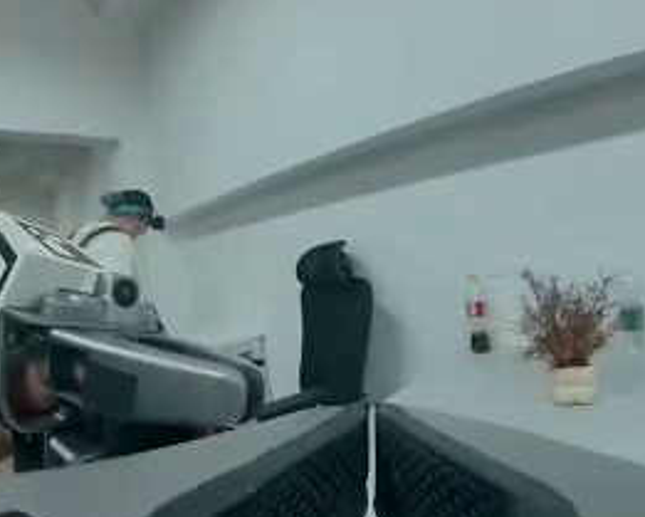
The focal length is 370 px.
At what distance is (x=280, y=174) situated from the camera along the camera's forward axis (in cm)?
154.9

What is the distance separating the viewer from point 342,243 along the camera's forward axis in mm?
1379

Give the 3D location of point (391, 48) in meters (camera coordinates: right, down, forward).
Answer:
(0.208, -0.670, 1.068)

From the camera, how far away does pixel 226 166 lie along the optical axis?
182.0 centimetres

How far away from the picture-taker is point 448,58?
93.5cm

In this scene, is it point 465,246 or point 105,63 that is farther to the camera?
point 105,63

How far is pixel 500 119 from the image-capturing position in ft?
3.264

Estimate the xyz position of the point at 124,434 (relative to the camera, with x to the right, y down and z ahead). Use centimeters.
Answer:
(-9.7, 8.5, 16.7)

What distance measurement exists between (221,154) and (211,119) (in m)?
0.232

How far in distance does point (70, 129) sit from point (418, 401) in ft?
8.738

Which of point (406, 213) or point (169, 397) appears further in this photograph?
point (406, 213)

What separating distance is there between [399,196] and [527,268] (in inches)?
20.17

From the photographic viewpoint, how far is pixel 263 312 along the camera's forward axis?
196.0 cm

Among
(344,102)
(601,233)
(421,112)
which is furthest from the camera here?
(344,102)

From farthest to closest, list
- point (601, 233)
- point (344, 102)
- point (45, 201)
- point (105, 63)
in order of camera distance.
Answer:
point (45, 201) → point (105, 63) → point (344, 102) → point (601, 233)

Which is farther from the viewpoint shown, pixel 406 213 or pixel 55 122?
pixel 55 122

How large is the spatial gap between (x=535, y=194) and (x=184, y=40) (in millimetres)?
2242

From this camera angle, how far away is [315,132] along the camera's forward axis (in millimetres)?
1349

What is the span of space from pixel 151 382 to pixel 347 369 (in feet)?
3.967

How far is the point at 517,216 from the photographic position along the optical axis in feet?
3.256

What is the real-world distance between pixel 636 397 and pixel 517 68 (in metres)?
0.816

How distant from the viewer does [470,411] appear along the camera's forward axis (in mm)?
708

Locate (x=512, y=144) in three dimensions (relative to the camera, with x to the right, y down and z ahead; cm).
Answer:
(55.7, -33.4, 97.8)
